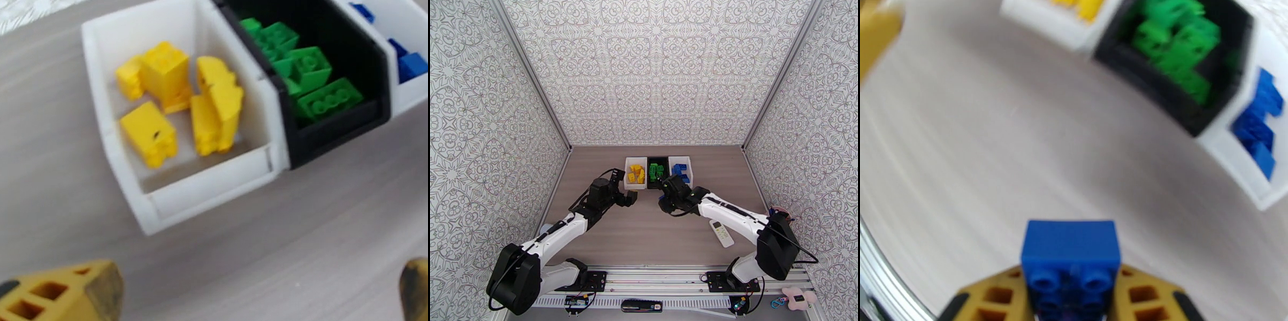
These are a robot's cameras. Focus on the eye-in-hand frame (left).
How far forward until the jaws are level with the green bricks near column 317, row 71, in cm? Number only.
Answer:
24.2
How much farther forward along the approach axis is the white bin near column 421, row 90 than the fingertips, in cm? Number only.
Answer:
23.0
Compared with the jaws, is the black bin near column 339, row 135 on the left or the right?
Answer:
right
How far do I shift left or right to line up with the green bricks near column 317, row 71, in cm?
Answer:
right: 6.2
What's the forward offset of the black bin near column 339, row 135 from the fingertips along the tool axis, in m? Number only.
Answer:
0.174
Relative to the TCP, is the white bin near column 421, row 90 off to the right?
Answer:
Yes.
